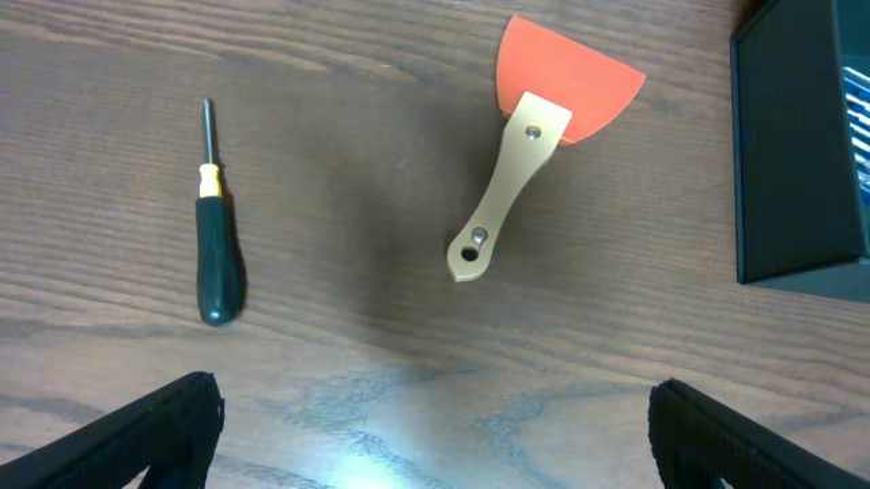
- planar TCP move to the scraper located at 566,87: 85 millimetres right; 38 millimetres up
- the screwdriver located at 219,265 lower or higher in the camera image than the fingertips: higher
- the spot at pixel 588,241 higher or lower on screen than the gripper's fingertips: higher
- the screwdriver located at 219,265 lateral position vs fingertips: 125 millimetres left
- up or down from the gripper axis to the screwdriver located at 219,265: down
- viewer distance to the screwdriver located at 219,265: 252 millimetres
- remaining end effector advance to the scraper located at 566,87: 236 millimetres
